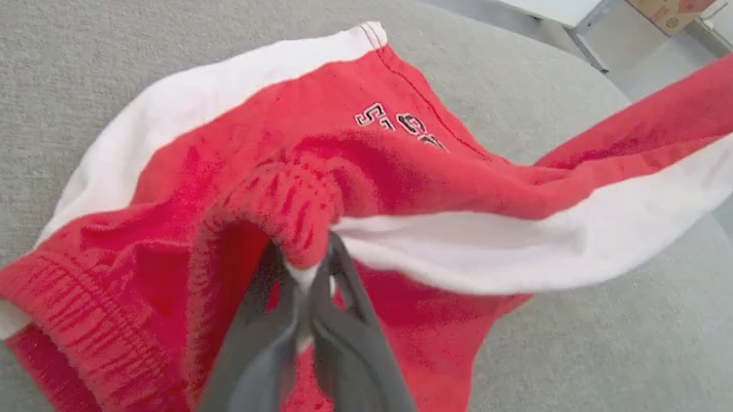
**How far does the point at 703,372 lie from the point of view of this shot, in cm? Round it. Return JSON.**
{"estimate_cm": 38}

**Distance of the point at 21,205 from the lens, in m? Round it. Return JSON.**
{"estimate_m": 0.16}

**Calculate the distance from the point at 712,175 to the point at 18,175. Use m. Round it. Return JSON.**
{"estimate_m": 0.26}

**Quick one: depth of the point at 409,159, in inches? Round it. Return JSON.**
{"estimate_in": 5}

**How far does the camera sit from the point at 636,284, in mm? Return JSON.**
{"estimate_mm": 383}

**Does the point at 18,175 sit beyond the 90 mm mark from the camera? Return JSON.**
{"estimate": true}

